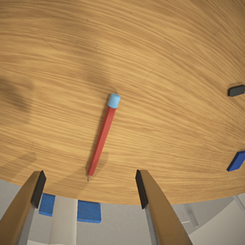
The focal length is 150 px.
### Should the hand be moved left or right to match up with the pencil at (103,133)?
right

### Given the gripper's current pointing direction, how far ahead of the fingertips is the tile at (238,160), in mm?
55 mm

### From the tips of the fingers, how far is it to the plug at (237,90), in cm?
20.7 cm

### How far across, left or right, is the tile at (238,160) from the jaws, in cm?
right 29.1 cm

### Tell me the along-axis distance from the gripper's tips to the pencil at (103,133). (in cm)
4.5 cm

